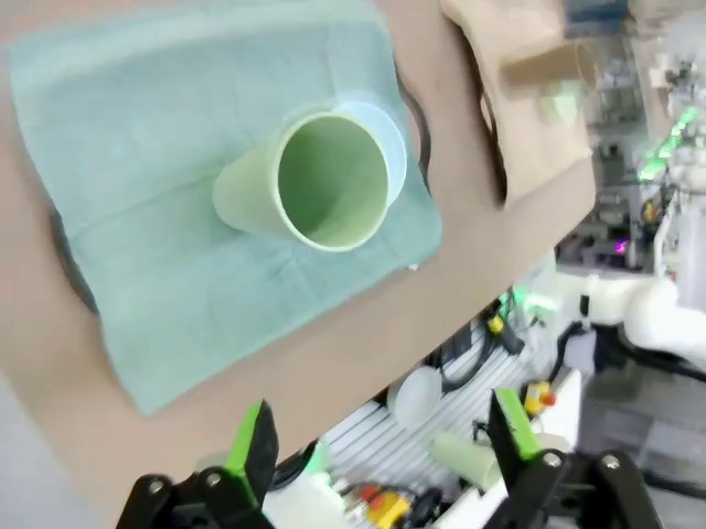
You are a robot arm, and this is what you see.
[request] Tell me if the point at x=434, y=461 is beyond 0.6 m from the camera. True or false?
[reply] True.
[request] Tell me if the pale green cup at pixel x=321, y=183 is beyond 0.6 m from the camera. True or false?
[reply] False.
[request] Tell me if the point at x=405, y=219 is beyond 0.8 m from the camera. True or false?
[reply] False.
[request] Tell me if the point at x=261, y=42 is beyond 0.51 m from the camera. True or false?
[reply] False.
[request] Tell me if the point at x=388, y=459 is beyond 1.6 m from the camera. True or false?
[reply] False.
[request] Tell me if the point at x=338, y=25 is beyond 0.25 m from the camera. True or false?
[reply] True.
